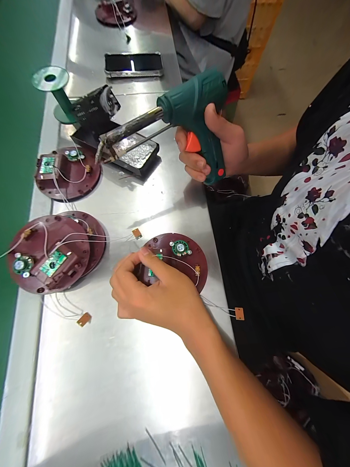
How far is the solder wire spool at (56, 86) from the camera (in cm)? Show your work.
Endpoints: (50, 65), (61, 123)
Real span ≈ 12.9 cm
Span in the image = √((61 - 50)² + (123 - 65)²) = 59 px
Focal length ≈ 160 px
Depth = focal length × real span / span in the image = 160 × 12.9 / 59 = 35.0 cm
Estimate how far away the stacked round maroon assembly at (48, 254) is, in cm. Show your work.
Endpoints: (6, 254), (89, 254)
Real span ≈ 13.4 cm
Span in the image = 89 - 6 = 83 px
Depth = focal length × real span / span in the image = 160 × 13.4 / 83 = 25.8 cm
